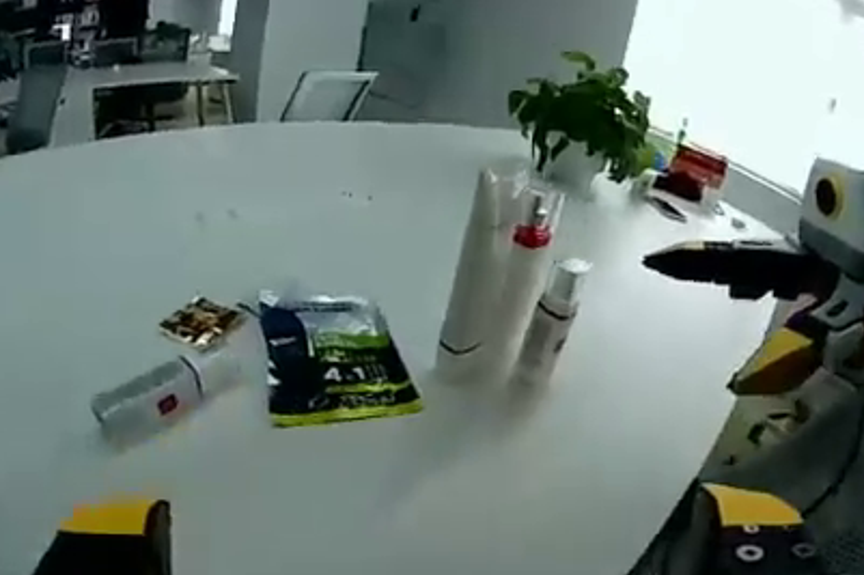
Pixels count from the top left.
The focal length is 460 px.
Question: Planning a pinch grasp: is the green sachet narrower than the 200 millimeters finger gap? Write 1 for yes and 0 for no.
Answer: 1

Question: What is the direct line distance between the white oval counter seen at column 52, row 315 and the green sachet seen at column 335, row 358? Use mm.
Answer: ~296 millimeters

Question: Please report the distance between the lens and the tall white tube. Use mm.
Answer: Maybe 331 millimeters.

